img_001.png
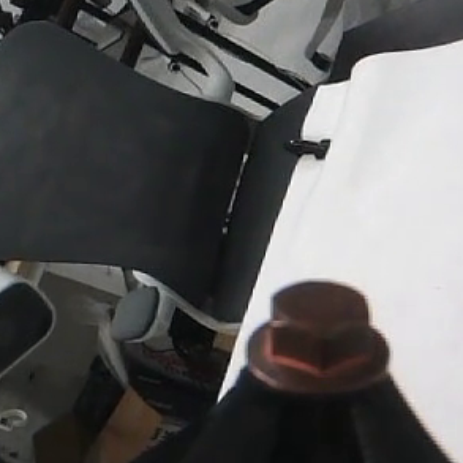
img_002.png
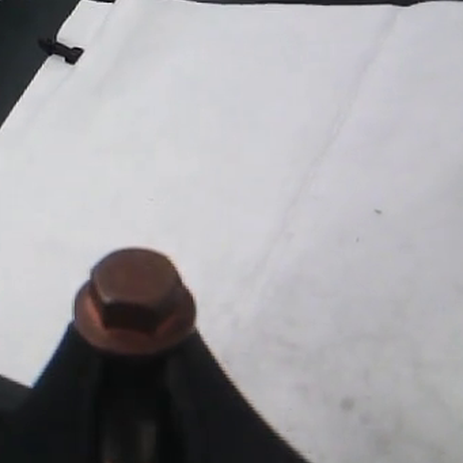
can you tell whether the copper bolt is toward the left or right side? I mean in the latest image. left
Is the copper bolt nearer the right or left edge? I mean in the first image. right
